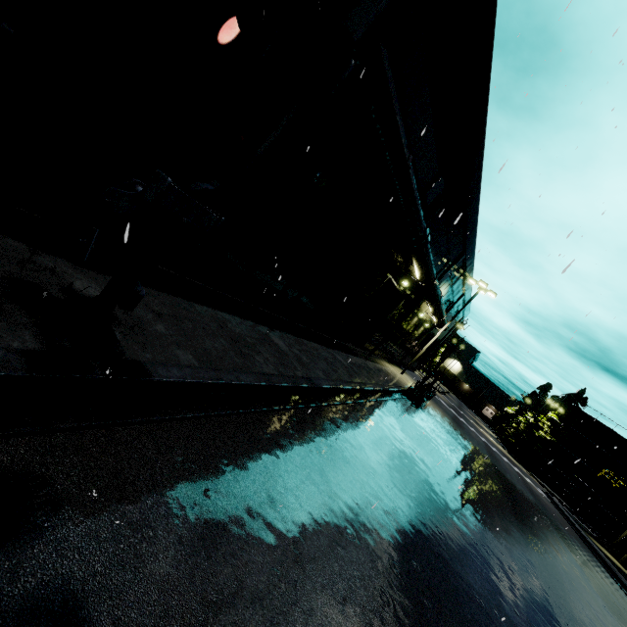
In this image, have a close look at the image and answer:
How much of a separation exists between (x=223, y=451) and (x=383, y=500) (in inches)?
145

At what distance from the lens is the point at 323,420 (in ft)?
23.3

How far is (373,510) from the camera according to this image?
17.7 feet

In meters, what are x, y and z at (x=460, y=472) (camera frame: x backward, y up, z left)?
(-12.91, -6.55, -6.07)

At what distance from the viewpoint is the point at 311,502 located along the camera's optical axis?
14.4ft

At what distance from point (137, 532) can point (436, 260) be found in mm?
20987

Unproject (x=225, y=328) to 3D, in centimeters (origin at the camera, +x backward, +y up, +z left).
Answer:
(-670, -32, 187)

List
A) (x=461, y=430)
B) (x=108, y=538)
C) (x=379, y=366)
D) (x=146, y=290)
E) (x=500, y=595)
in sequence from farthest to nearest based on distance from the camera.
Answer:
1. (x=461, y=430)
2. (x=379, y=366)
3. (x=500, y=595)
4. (x=146, y=290)
5. (x=108, y=538)

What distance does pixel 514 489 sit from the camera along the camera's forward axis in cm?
2036

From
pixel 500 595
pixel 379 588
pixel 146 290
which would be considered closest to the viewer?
pixel 379 588

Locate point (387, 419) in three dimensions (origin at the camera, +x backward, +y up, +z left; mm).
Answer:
(-11430, -3875, -2697)

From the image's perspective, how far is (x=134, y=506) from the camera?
2.65 m

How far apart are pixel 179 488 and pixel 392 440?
26.0 feet

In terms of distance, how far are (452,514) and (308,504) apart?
227 inches

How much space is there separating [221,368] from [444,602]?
485 centimetres

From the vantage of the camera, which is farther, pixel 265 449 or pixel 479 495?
pixel 479 495

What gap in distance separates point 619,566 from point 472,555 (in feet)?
100

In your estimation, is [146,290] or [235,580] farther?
[146,290]

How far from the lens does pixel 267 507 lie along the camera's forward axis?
3719 millimetres

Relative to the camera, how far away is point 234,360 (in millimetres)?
5734

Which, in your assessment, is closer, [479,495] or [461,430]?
[479,495]

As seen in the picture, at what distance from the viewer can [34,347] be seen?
291 cm

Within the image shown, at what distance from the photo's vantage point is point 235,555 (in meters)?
2.93
